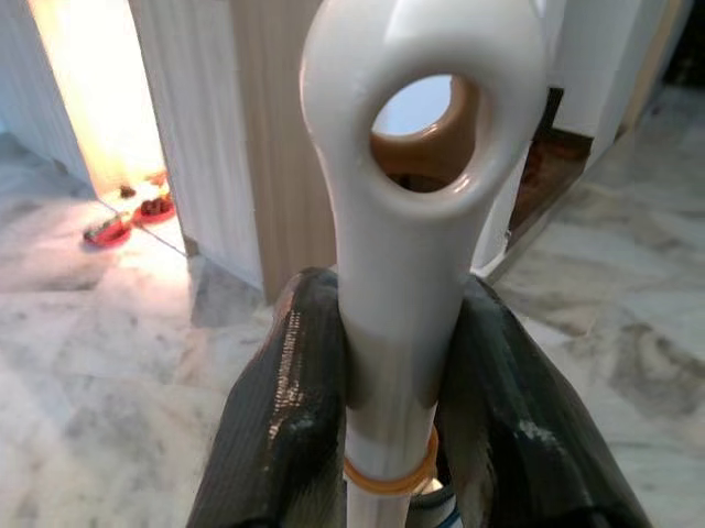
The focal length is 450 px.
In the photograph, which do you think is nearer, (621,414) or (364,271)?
(364,271)

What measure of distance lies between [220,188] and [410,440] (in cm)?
113.5

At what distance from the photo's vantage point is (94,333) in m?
1.16

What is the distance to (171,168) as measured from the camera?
4.148 ft

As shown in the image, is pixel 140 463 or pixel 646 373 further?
pixel 646 373

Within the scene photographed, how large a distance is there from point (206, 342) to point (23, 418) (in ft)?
1.31

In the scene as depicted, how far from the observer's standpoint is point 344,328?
76mm

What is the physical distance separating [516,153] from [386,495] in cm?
8.3

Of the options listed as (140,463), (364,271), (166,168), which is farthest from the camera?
(166,168)

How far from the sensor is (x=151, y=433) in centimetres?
93.1

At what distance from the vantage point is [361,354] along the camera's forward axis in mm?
76

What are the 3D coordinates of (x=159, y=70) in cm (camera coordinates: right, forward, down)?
(-48.8, 108.5, -47.2)

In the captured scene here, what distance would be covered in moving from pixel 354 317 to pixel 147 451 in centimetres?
100.4

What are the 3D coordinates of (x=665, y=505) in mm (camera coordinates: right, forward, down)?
(568, 835, 448)

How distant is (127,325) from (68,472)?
0.41 m

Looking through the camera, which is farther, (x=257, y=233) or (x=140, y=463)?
(x=257, y=233)

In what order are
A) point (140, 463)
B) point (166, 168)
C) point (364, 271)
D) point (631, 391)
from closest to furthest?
point (364, 271), point (140, 463), point (631, 391), point (166, 168)

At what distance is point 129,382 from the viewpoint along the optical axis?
103.5 cm

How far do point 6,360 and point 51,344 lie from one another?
0.09 metres

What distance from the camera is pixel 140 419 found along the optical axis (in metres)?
0.96

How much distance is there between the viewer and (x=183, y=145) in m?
1.17

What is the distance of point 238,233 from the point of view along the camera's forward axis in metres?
1.19

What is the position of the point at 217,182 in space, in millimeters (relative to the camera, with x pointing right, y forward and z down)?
(-361, 1139, -209)
